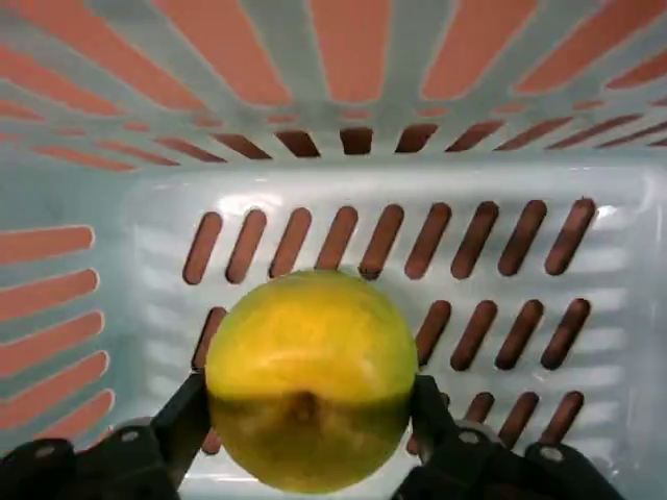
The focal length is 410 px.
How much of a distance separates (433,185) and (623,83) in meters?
0.103

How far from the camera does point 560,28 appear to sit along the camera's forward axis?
0.196 feet

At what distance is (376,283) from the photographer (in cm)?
19.6

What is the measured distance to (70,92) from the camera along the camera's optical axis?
0.262 ft

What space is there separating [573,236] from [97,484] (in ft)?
0.653

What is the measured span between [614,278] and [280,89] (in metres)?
0.182

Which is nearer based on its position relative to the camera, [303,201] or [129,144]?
[129,144]

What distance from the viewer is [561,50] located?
0.221ft

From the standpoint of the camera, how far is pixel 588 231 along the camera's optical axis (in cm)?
18.6

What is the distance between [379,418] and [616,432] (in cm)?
15.1

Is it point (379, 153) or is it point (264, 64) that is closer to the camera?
point (264, 64)

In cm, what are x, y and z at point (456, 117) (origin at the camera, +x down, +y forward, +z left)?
(-3.7, 10.8, -3.3)

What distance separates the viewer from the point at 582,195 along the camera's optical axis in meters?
0.184

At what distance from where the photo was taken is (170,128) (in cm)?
11.1

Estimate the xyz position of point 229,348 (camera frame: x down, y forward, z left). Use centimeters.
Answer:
(3.0, 12.9, 3.4)

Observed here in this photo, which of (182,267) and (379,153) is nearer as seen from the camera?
(379,153)

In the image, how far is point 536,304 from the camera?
0.193 m

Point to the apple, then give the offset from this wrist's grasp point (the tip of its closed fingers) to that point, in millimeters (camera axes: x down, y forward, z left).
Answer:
[311, 376], offset (-14, -35, -1)
